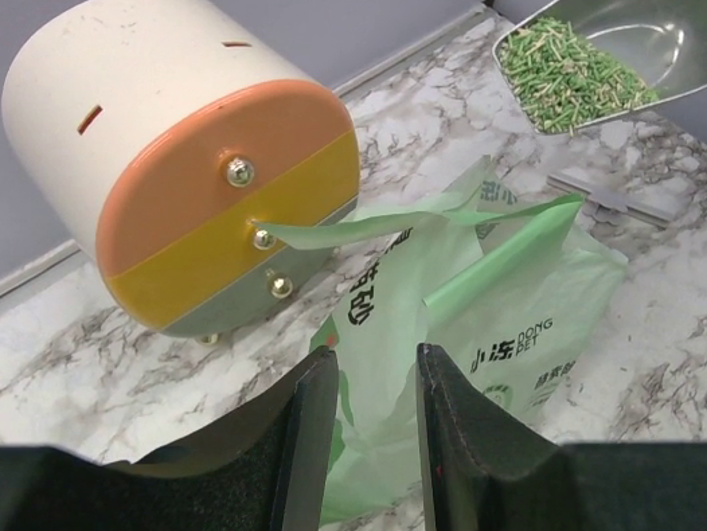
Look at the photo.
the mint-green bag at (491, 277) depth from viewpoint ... 227 mm
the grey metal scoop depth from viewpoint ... 291 mm
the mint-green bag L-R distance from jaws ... Right by 46 mm
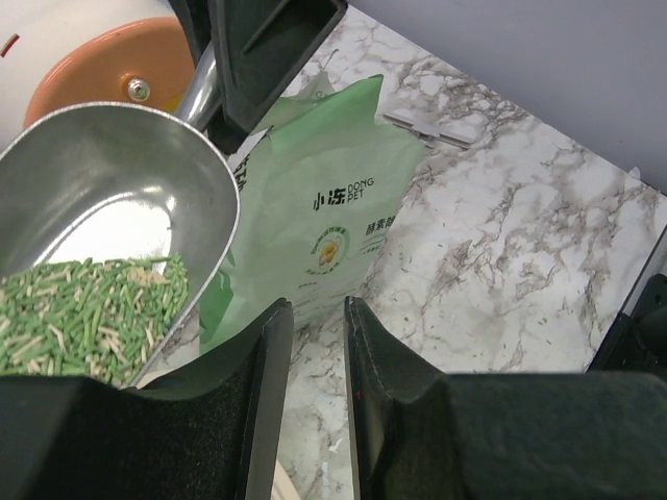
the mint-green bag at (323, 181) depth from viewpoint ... 289 mm
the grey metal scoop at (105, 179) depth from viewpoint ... 170 mm
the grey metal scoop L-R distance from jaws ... Left by 89 mm
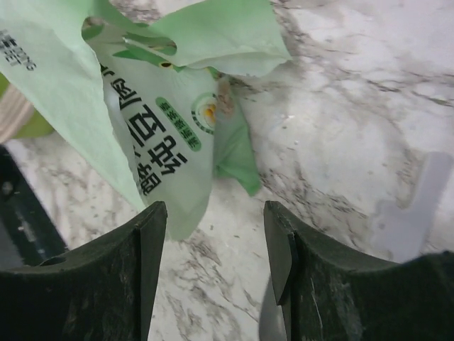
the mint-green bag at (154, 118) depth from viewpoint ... 225 mm
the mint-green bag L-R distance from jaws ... Left by 51 mm
